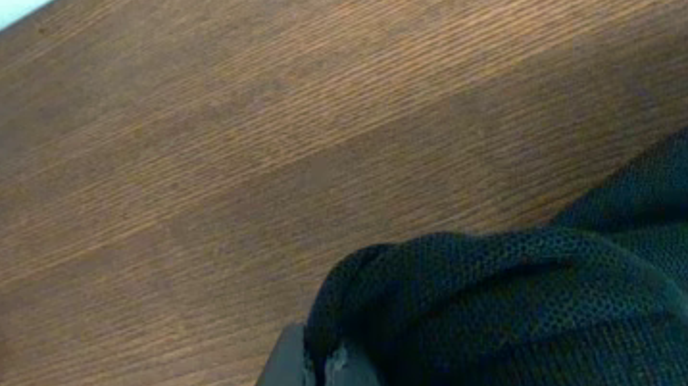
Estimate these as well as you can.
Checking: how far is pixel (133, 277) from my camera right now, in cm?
Its depth is about 30 centimetres.
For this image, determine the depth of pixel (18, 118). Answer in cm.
Close to 34 centimetres.
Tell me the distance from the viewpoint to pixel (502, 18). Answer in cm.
25 centimetres or so.
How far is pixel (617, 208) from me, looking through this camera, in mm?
Depth: 206 millimetres.
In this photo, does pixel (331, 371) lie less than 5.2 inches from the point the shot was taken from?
Yes
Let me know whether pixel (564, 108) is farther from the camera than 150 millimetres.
Yes
